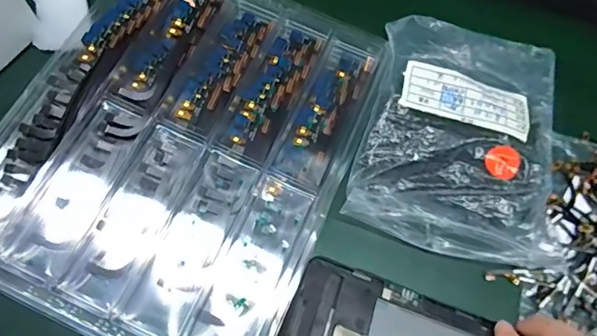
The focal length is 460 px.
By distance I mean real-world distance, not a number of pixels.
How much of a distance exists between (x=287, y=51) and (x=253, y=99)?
50mm

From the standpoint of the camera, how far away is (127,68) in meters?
0.332

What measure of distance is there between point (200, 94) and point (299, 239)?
0.127 metres

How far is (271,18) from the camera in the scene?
1.196 feet

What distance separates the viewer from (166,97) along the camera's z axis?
32.3 cm

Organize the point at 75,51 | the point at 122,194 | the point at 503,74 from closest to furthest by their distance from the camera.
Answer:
the point at 122,194, the point at 75,51, the point at 503,74

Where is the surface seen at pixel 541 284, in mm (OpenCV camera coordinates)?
(164, 78, 321)

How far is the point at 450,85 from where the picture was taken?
0.340 m

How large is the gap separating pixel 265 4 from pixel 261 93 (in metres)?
0.082

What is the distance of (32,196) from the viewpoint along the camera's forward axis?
0.293 metres

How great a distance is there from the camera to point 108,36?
13.14 inches

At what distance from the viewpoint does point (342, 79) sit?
14.08 inches

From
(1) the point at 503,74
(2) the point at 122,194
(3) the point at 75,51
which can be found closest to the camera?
(2) the point at 122,194

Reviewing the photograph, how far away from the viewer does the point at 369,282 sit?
285mm

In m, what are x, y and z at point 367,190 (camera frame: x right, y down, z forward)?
(0.048, 0.015, 0.326)

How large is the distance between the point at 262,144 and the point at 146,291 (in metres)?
0.122

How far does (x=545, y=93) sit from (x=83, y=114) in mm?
341

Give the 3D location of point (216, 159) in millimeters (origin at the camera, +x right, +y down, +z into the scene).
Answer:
(-57, -6, 314)

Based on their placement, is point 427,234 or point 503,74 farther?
point 503,74

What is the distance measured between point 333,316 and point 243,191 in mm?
98

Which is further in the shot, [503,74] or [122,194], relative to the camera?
[503,74]

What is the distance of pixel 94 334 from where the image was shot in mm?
275

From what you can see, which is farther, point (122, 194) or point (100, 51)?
point (100, 51)
